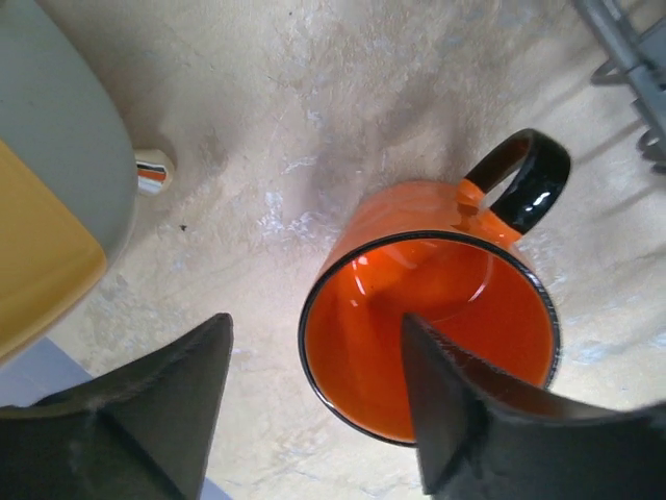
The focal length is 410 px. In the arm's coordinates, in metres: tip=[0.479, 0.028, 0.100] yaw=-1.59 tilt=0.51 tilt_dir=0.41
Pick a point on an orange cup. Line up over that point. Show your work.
Orange cup: at (468, 302)
Spot straight below the gripper: (315, 321)
Offset right in the picture ~ 0.060 m
Offset up in the picture ~ -0.020 m, after correcting for the viewing angle (in raw pixels, the point is above the landing spot)
Picture right, in the arm's axes = (cos(yaw), sin(yaw)) = (cos(-1.59), sin(-1.59)) = (-0.019, -1.000)
Picture up, in the arm's axes = (-sin(yaw), cos(yaw)) = (1.000, -0.019)
Move = offset right * picture right + offset up * picture up = 0.060 * (-0.019, -1.000) + (-0.020) * (1.000, -0.019) = (-0.021, -0.060) m
New position = tip + move = (0.479, 0.028) + (-0.021, -0.060) = (0.458, -0.032) m
Length of the move = sqrt((-0.021)**2 + (-0.060)**2) = 0.064 m
Already lined up (within 0.02 m)? 0.064 >= 0.02, so no
